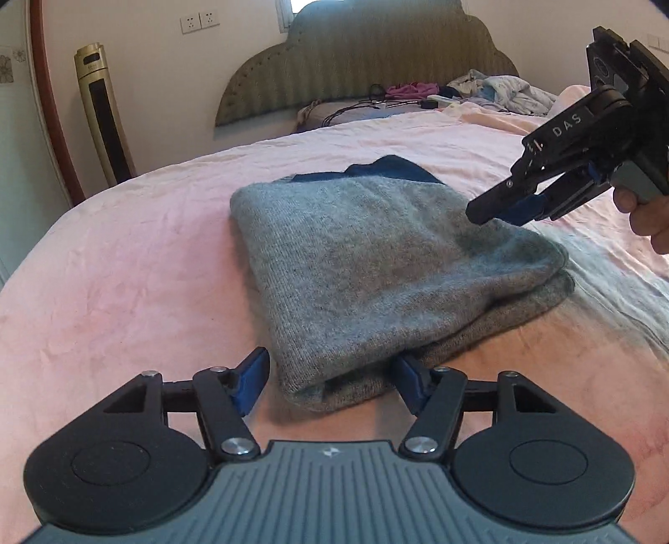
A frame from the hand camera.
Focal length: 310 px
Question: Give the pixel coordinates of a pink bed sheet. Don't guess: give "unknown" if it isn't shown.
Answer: column 126, row 272

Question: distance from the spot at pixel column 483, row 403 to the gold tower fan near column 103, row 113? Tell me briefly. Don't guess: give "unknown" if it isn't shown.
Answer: Around 129.4cm.

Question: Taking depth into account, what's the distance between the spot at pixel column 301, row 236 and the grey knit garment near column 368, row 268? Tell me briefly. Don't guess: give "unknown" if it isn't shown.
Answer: Approximately 4.7cm.

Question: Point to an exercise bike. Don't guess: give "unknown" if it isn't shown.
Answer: unknown

